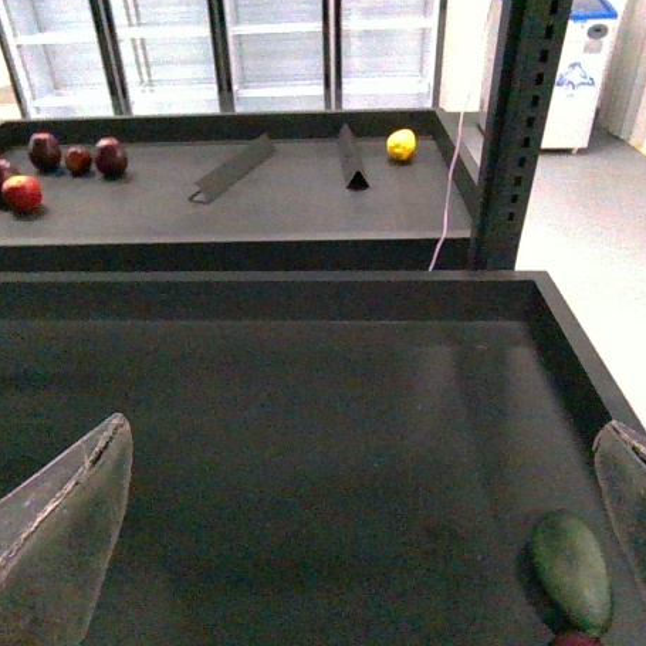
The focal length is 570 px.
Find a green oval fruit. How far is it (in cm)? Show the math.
Location: (571, 568)
Edge pixels: (544, 588), (604, 558)
Size in the image = √((604 - 544)² + (588 - 558)²) = 67 px
True size ≈ 5.2 cm
Distance = focal length × true size / size in the image = 570 × 5.2 / 67 = 44.2 cm
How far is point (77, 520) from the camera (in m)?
0.079
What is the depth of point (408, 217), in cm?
106.1
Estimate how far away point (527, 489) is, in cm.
55.9
